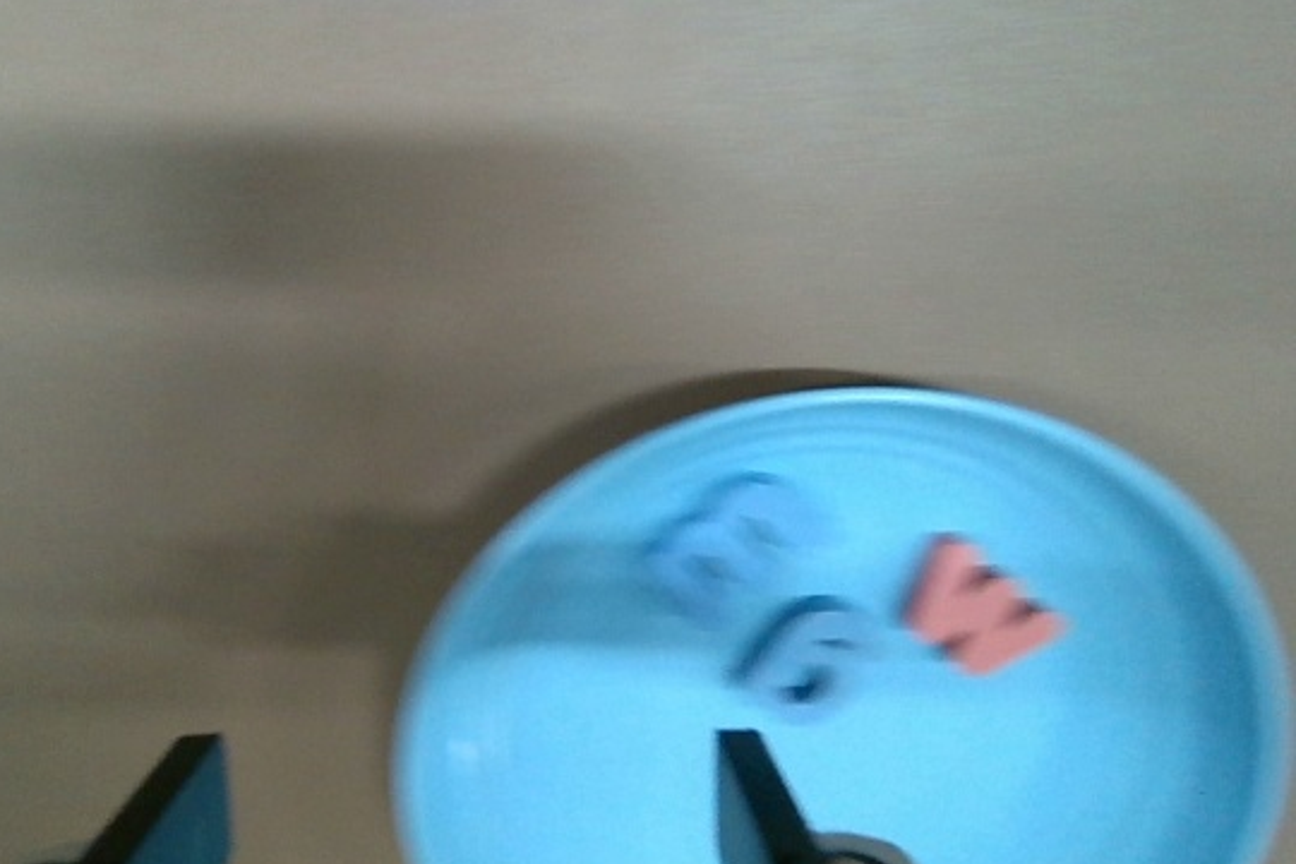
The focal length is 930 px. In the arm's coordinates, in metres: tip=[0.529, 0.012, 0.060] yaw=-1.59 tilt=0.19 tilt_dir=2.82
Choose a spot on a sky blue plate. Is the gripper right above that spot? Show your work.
Sky blue plate: pixel (1112, 764)
Going straight down, the gripper lands at: (493, 626)
Error right in the picture: about 0.150 m
Error up in the picture: about -0.044 m
Picture right, in the arm's axes = (cos(yaw), sin(yaw)) = (cos(-1.59), sin(-1.59)) = (-0.019, -1.000)
Picture up, in the arm's axes = (-sin(yaw), cos(yaw)) = (1.000, -0.019)
Move = error right * picture right + error up * picture up = 0.150 * (-0.019, -1.000) + (-0.044) * (1.000, -0.019) = (-0.047, -0.149) m
New position = tip + move = (0.529, 0.012) + (-0.047, -0.149) = (0.482, -0.137) m
Distance to move = sqrt((-0.047)^2 + (-0.149)^2) = 0.156 m
Lined up (within 0.02 m)? 0.156 >= 0.02, so no
